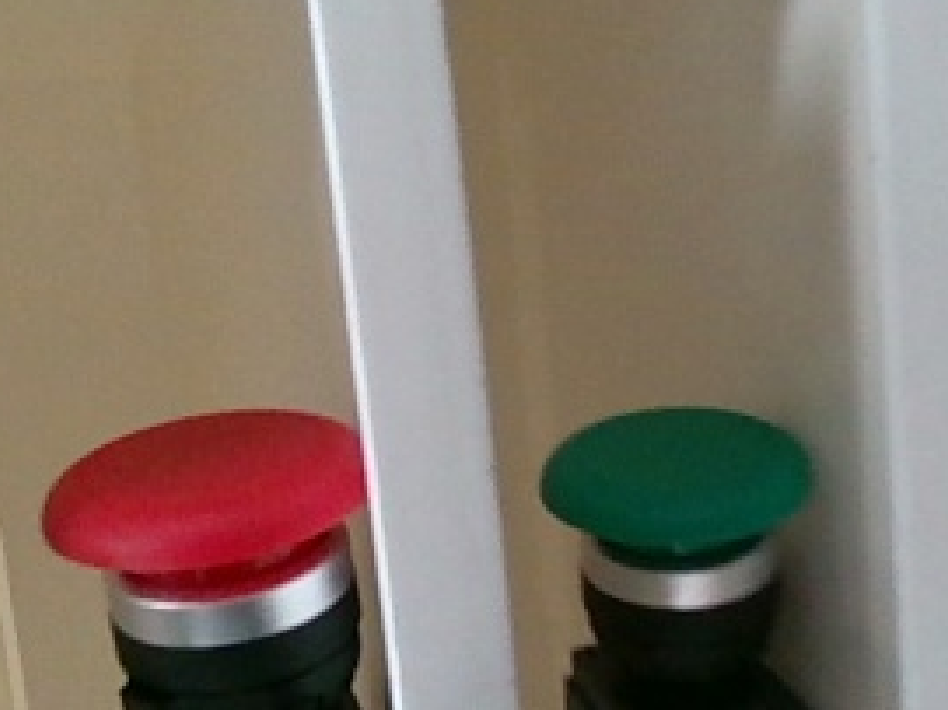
[request] Is the red-capped button @ (194, 498) closer to the left or right edge of the photo?
1) right
2) left
[reply] 2
[request] If a strip of tape covers one side edge of the picture far enough to hide the red-capped button @ (194, 498) but not the green button @ (676, 487), which edge is it on: left or right?
1) left
2) right
[reply] 1
